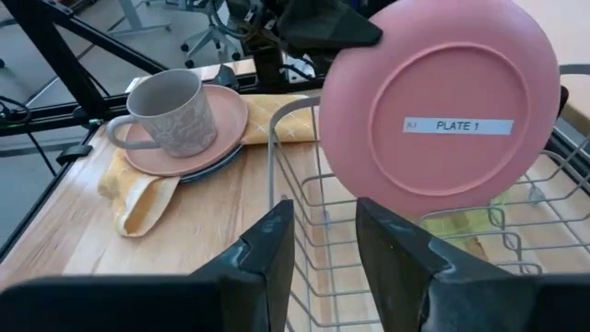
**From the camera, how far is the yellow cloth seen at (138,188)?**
384 millimetres.

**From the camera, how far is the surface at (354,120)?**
236 millimetres.

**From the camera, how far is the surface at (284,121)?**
471 millimetres.

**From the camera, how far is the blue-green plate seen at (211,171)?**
427 millimetres.

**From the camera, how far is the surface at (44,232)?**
411 millimetres.

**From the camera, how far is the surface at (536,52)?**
205 millimetres.

